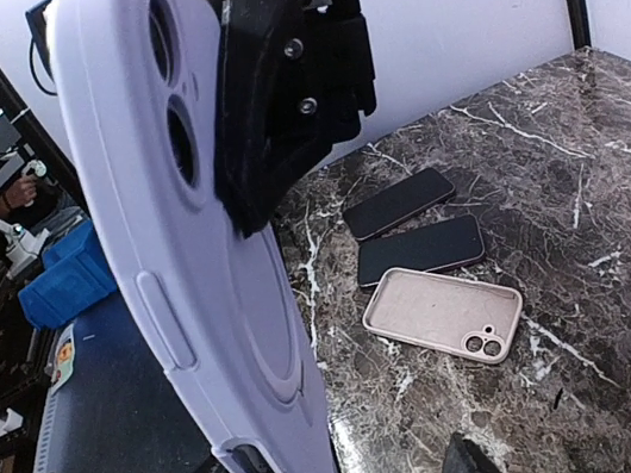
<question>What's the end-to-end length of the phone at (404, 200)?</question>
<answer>Around 142 mm.</answer>
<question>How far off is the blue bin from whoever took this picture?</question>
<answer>Around 640 mm.</answer>
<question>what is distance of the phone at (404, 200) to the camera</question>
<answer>Around 524 mm.</answer>
